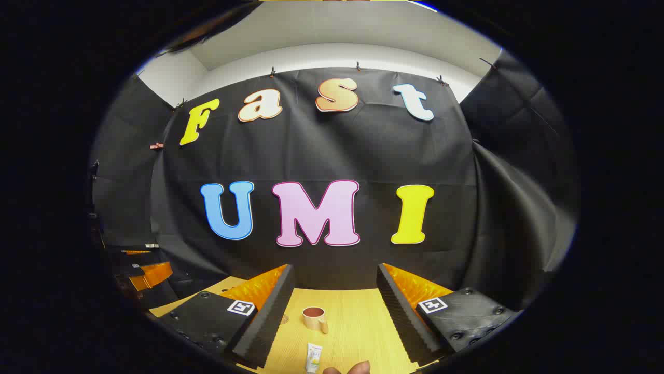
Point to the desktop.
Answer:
(358, 322)

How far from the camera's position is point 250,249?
0.698m

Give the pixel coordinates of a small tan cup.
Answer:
(314,318)

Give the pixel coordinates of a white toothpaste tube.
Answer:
(313, 357)

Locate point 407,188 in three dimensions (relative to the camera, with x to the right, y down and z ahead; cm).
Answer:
(32.7, -1.2, 67.6)

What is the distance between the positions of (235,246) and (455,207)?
3.712ft

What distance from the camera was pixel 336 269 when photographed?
0.693 m

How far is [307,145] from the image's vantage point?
68.5 cm

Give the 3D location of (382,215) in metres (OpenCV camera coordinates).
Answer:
(0.211, 0.116, 0.681)

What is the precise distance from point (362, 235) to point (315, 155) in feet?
1.428

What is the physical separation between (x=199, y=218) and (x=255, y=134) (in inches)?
22.60

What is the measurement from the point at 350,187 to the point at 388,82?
69.8cm

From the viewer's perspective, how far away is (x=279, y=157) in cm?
68.5

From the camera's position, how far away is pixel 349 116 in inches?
26.86

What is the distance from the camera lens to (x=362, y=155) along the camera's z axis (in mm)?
684

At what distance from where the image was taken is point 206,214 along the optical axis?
0.660 m

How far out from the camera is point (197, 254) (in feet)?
2.205
